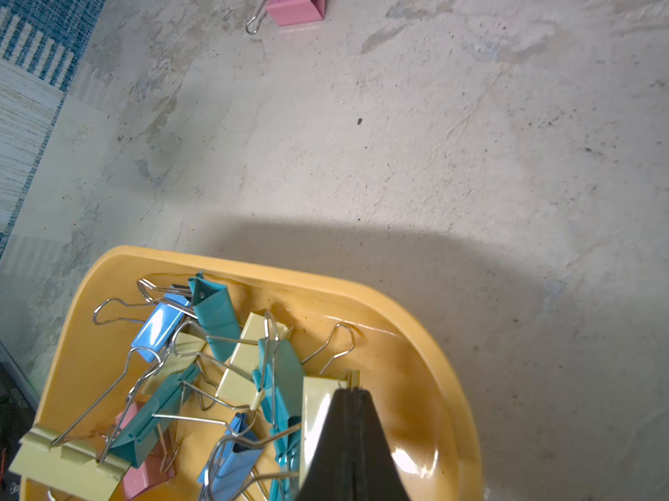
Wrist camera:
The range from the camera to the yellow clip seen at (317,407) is 11 cm.
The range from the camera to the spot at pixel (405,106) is 18 cm.
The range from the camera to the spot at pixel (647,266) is 11 cm.
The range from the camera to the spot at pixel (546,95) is 14 cm.
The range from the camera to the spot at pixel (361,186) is 18 cm.
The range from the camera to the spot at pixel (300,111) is 22 cm.
